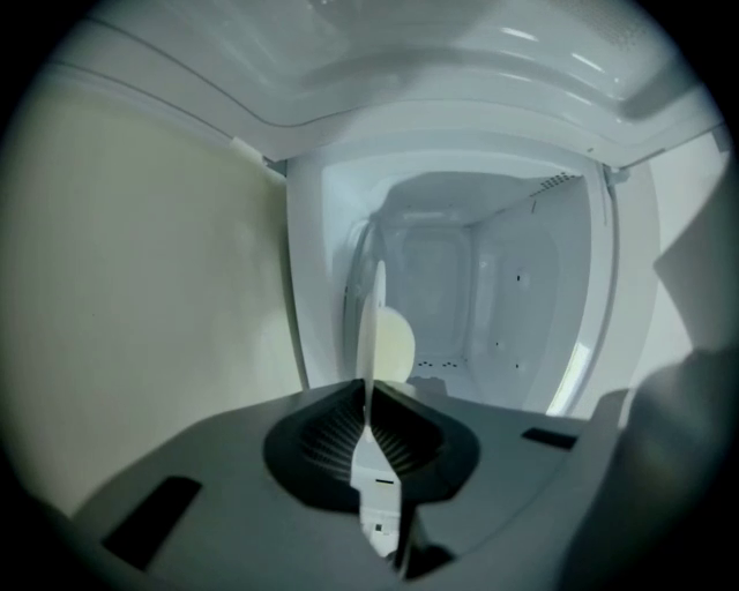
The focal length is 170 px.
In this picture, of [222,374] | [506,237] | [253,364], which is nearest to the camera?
[222,374]

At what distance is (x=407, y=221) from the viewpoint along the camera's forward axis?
0.941 ft

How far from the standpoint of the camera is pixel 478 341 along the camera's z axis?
10.90 inches

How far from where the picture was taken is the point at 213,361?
0.228ft

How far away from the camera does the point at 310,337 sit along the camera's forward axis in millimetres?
121

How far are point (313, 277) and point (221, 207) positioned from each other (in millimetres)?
68

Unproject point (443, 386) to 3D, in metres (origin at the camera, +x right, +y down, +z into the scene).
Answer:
(0.132, 0.163, 0.274)

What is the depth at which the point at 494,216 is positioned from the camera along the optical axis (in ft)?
0.688

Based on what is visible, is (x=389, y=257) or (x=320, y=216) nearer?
(x=320, y=216)

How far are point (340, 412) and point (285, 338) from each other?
7.8cm

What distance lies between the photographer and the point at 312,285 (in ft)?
0.362

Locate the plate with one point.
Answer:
(372, 336)

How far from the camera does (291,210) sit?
0.101m

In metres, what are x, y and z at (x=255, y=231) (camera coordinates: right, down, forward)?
(-0.074, -0.041, 0.098)

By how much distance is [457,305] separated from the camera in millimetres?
319

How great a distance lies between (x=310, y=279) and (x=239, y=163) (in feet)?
0.282

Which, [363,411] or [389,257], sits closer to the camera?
[363,411]

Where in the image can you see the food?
(395,348)

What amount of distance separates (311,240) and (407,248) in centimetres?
24.4
